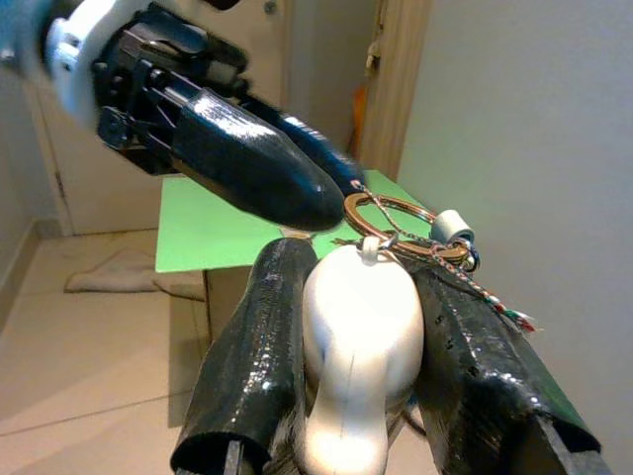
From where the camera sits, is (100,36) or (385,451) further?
(100,36)

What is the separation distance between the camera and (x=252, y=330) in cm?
6.0

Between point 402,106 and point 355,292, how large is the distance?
3.500ft

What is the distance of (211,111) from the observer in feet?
0.391

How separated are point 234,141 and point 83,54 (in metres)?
0.074

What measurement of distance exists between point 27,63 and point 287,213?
0.412 feet

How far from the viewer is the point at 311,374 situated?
7.1 cm

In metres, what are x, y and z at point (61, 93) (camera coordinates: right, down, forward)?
(-0.096, -0.051, 0.148)

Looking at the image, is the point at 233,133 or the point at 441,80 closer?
the point at 233,133

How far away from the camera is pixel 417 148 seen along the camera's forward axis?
91.1cm

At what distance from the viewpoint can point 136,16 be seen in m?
0.146

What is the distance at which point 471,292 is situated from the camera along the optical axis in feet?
0.230

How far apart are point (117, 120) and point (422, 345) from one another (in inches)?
4.90

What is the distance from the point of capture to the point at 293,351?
0.061 metres

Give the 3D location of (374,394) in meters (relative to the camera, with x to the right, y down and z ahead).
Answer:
(0.010, 0.028, 0.067)

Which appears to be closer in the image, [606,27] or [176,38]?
[176,38]

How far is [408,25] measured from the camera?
101.3 cm

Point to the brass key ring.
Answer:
[387,213]
